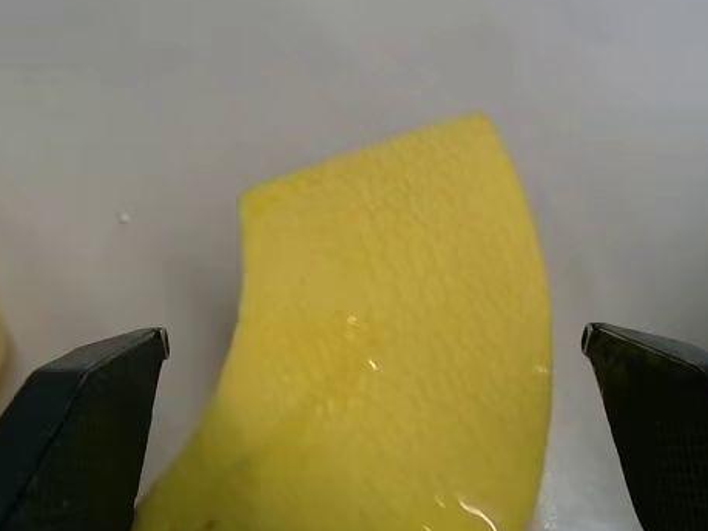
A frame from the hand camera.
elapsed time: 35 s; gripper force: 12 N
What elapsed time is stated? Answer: 35 seconds
In this picture, how far from the camera is the yellow sponge wedge near <377, 391> (millimeters)? Return JSON. Answer: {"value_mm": 92}
Check whether the spot at pixel <639, 459> lies at a greater depth than the spot at pixel <529, 289>. Return JSON. Answer: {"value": false}
Now find how far the yellow sponge wedge near <377, 391> is from the spot at pixel <503, 235>. [millimeters] Return JSON. Answer: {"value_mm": 36}
For this image, determine the depth of the spot at pixel <435, 264>. [millimeters] Return JSON. Answer: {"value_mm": 103}
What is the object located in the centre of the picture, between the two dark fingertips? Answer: It is a yellow, curved, wedge-like piece with a shiny, finely textured surface.
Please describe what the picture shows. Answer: The picture shows a glossy yellow wedge-like piece resting on a pale grey surface, with the dark jaws of a gripper on either side of it.
